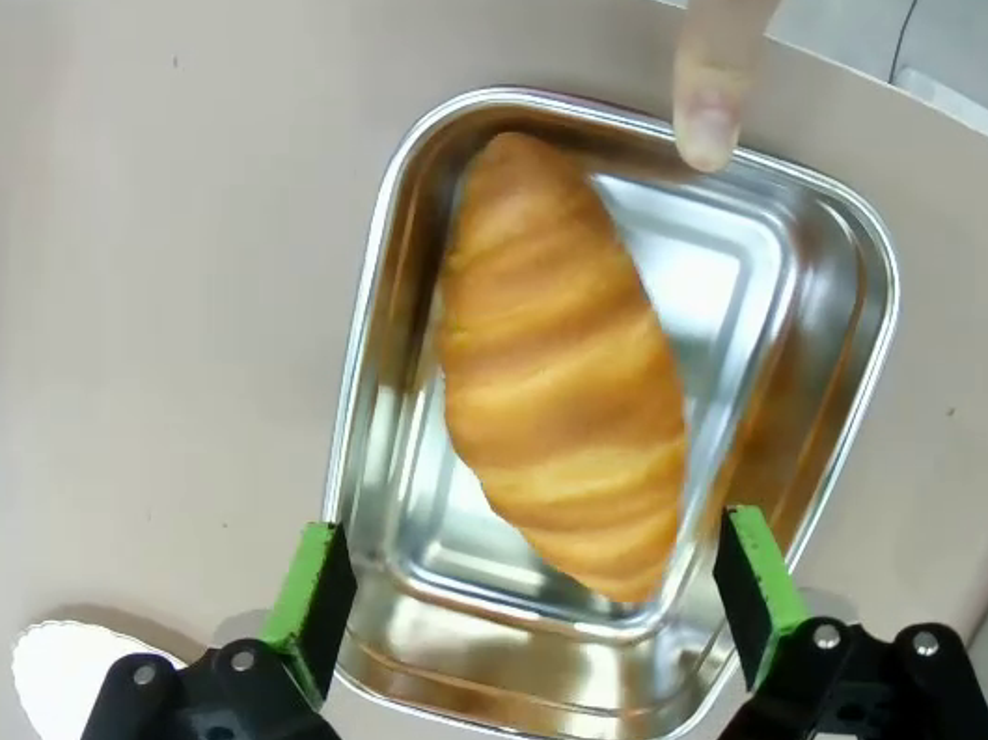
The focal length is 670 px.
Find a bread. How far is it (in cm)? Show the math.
Location: (556, 388)
Opposite edges: (446, 386), (671, 353)
Size in the image = √((671 − 446)² + (386 − 353)²) = 227 px
Real size ≈ 6.0 cm
Depth = focal length × real size / size in the image = 670 × 6.0 / 227 = 17.7 cm
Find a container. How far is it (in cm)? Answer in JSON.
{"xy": [824, 427], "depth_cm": 16.4}
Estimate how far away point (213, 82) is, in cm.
19.8
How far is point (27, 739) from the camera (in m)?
0.337
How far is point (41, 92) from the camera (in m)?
0.203
